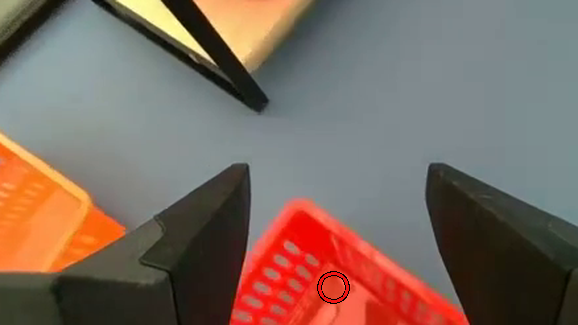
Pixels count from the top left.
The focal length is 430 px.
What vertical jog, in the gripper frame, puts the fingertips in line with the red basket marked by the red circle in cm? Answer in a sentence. Moving 10.0 centimeters down aligns it.
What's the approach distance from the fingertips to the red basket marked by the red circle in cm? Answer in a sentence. I'd say 7.4 centimeters.
